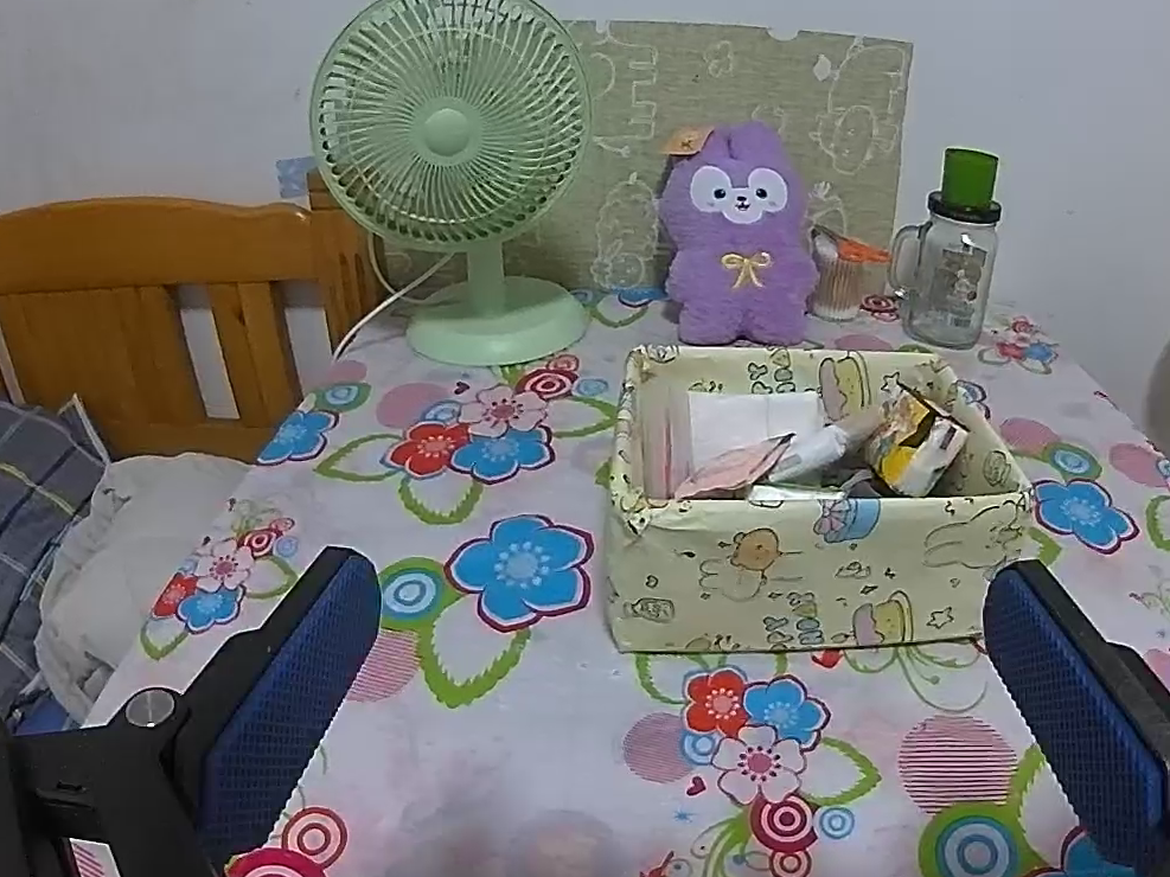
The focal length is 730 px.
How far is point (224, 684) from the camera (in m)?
0.070
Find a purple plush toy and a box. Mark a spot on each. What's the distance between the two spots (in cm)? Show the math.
Purple plush toy: pixel (731, 205), depth ~ 66.5 cm
Box: pixel (791, 574), depth ~ 31.4 cm
Difference in the image plane ~ 23.1 cm
Depth difference = 66.5 - 31.4 = 35.1 cm
Total distance = sqrt(difference in the image plane**2 + depth difference**2) = sqrt(23.1**2 + 35.1**2) = 42.0 cm
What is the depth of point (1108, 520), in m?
0.435
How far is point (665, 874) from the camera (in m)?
0.236
